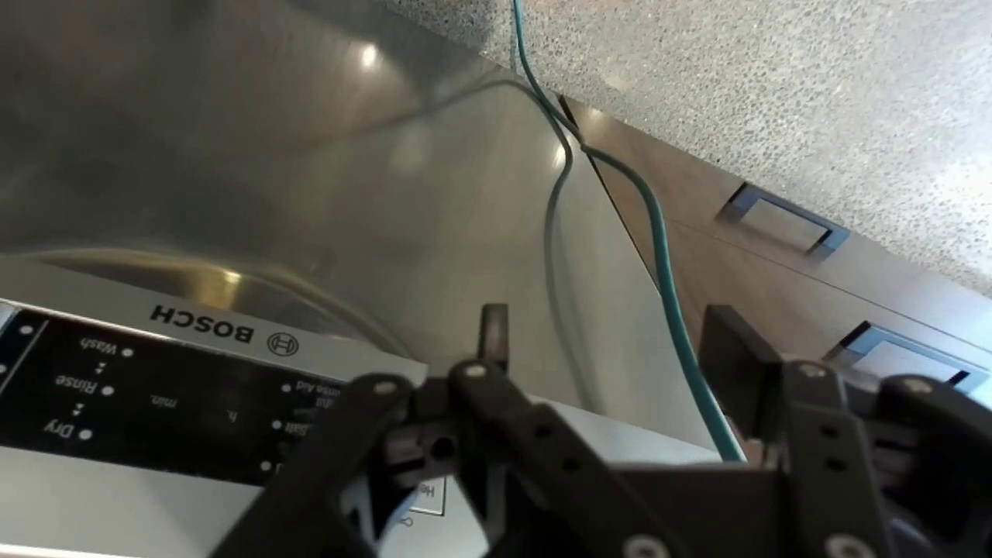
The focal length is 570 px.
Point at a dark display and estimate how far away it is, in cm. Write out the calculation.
Pixel: (122, 397)
Edge pixels: (148, 467), (174, 343)
Span in pixels = sqrt((174 - 148)^2 + (467 - 343)^2) = 127 px
Actual span ≈ 4.4 cm
Depth = focal length * actual span / span in pixels = 570 * 4.4 / 127 = 19.7 cm
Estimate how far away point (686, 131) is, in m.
0.98
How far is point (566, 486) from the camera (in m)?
0.08
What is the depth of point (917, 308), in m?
0.82
